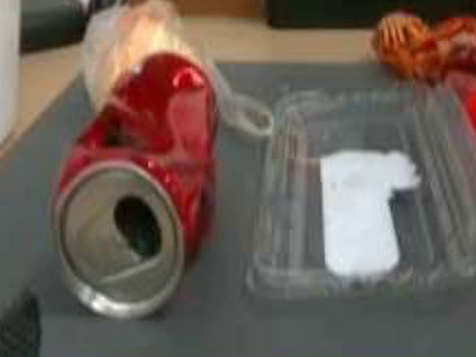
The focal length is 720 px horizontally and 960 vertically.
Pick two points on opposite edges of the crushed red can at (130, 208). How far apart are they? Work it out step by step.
Physical size ≈ 13.5 cm
Opposite edges: (88, 307), (193, 62)
Size in the image = √((193 - 88)² + (307 - 62)²) = 267 px
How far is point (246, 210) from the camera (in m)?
0.388
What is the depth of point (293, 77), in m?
0.605
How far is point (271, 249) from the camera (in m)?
0.338
